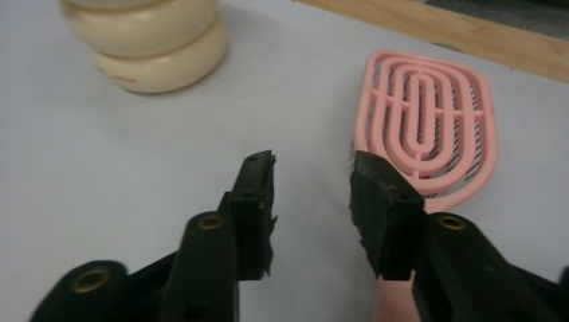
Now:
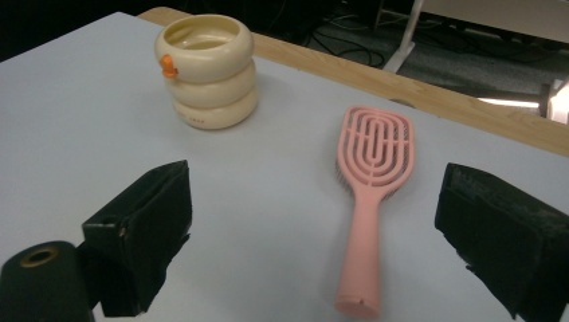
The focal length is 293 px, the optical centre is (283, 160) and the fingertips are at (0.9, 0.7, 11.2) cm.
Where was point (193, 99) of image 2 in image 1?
[113, 43]
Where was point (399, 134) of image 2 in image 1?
[463, 100]
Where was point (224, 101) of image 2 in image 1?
[168, 43]
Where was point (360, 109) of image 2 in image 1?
[391, 56]
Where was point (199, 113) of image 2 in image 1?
[129, 66]
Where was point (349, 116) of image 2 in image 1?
[374, 67]
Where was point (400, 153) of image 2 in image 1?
[469, 135]
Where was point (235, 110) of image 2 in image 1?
[190, 60]
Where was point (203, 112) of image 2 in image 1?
[136, 64]
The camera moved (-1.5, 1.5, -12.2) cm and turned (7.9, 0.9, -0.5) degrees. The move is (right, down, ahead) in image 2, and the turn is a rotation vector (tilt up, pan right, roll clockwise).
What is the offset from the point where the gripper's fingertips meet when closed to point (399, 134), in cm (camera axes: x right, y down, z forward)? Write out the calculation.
Same point in image 1: (463, 100)
Lens distortion: small
Without the rotation = (463, 100) rotated by (-7.9, -0.9, 0.5) degrees = (454, 143)
Shift in x = 454 - 399 = 55 px
Pixels from centre = 454 - 283 = 171 px
Depth = (focal length * move right - pixels from centre * move ahead) / shift = (293 * (-1.5) - 171 * (-12.2)) / 55 = (-439.5 - (-2086.2)) / 55 = 1646.7 / 55 = 29.9 cm
Right of the camera = (x - centre x) * depth / focal length = (399 - 283) * 29.9 / 293 = 11.8 cm
Down from the camera = (y - centre y) * depth / focal length = (134 - 160) * 29.9 / 293 = -2.7 cm
From the fingertips = (right, down, depth) - fingertips = (11.8, -2.7, 29.9) - (0.9, 0.7, 11.2) = (10.9, -3.4, 18.7) cm
Would the fingertips close on that exact spot? no
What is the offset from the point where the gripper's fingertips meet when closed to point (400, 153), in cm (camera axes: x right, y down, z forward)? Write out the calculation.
Same point in image 1: (469, 135)
Lens distortion: small
Without the rotation = (469, 135) rotated by (-7.9, -0.9, 0.5) degrees = (462, 177)
Shift in x = 462 - 400 = 62 px
Pixels from centre = 462 - 283 = 179 px
Depth = (focal length * move right - pixels from centre * move ahead) / shift = (293 * (-1.5) - 179 * (-12.2)) / 62 = (-439.5 - (-2183.8)) / 62 = 1744.3 / 62 = 28.1 cm
Right of the camera = (x - centre x) * depth / focal length = (400 - 283) * 28.1 / 293 = 11.2 cm
Down from the camera = (y - centre y) * depth / focal length = (153 - 160) * 28.1 / 293 = -0.7 cm
From the fingertips = (right, down, depth) - fingertips = (11.2, -0.7, 28.1) - (0.9, 0.7, 11.2) = (10.3, -1.4, 16.9) cm
Would the fingertips close on that exact spot? no
